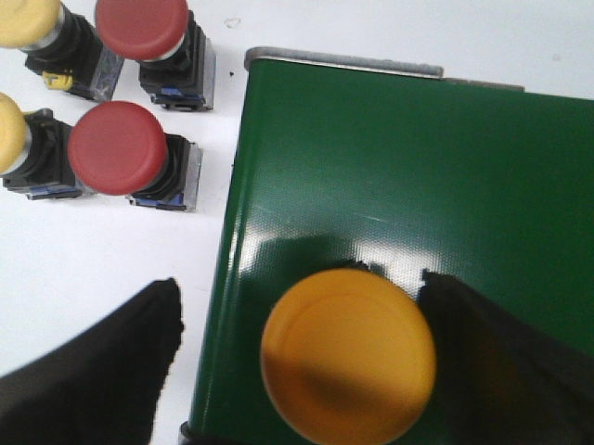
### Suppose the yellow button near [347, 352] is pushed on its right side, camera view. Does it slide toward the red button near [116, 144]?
yes

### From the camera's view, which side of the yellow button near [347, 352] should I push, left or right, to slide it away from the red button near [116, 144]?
left

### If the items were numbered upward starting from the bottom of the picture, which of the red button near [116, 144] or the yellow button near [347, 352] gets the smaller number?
the yellow button

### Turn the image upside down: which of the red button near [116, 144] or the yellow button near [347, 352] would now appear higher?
the yellow button

